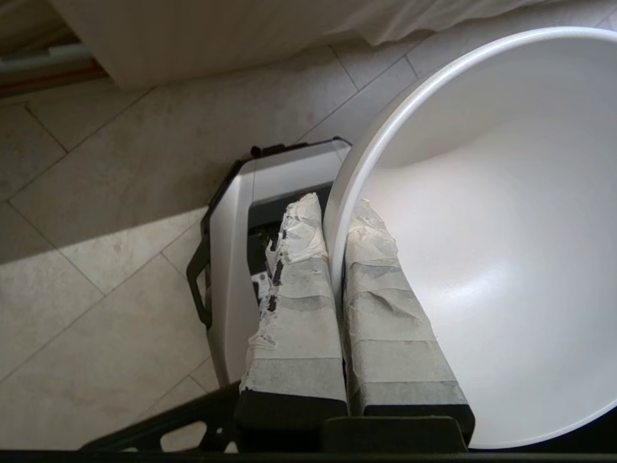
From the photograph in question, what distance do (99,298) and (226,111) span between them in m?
0.598

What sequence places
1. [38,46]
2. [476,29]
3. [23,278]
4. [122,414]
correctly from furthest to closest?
[476,29], [122,414], [23,278], [38,46]

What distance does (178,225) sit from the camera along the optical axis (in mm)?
1109

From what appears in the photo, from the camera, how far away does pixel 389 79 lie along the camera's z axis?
122.0cm

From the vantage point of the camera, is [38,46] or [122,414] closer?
[38,46]

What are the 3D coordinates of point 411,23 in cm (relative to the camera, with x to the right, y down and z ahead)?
(22.4, -45.4, 91.8)

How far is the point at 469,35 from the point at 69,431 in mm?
1636

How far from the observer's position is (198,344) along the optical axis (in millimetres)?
1182

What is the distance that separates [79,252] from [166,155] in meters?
0.334

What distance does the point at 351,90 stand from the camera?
118.9 centimetres

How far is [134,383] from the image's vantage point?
1.148 metres

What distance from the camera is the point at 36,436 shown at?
43.00 inches

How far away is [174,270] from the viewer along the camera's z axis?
1.126m

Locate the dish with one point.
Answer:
(527, 244)

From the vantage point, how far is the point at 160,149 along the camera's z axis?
1060 mm

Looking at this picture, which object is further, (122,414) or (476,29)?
(476,29)

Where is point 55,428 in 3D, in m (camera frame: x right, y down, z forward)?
(-0.694, 0.541, 1.103)

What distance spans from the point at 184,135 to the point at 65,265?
0.450 metres
